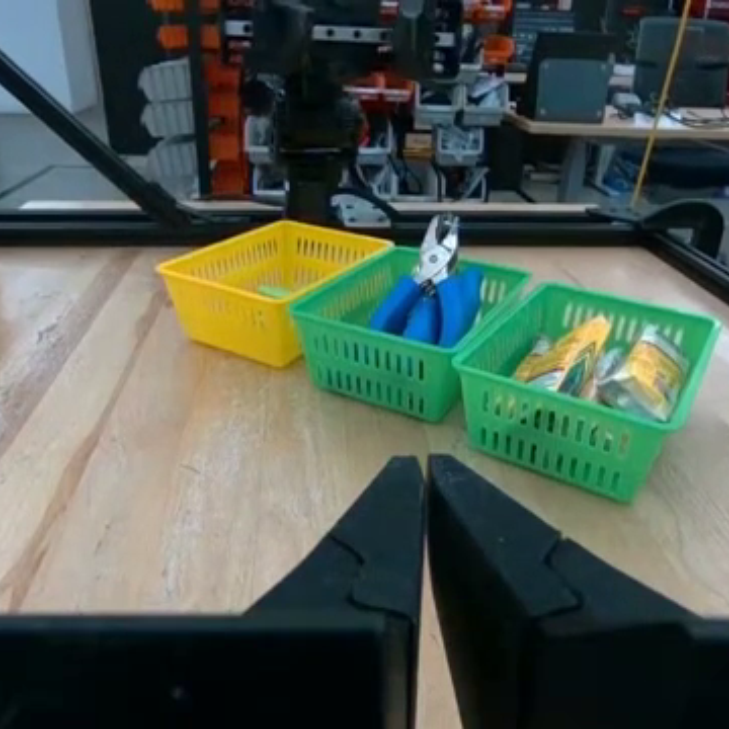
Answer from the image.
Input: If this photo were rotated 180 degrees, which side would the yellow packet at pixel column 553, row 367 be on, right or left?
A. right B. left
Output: B
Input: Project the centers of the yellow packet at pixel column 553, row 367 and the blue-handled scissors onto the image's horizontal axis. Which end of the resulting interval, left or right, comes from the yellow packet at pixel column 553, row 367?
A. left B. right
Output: B
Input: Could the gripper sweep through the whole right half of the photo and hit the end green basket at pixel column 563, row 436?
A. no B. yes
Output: B
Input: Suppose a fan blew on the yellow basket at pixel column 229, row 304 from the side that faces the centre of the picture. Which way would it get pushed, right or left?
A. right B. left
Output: B
